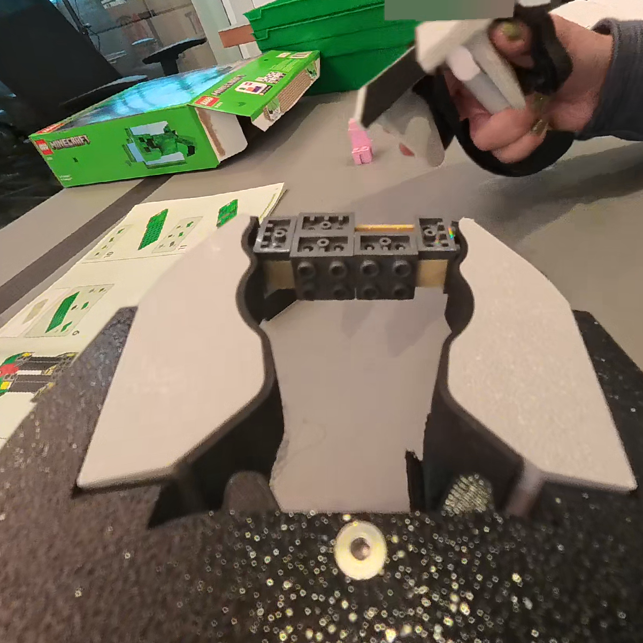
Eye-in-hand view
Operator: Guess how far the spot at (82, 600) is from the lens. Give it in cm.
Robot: Depth: 5.3cm.
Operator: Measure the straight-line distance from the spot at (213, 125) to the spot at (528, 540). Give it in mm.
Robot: ~497mm
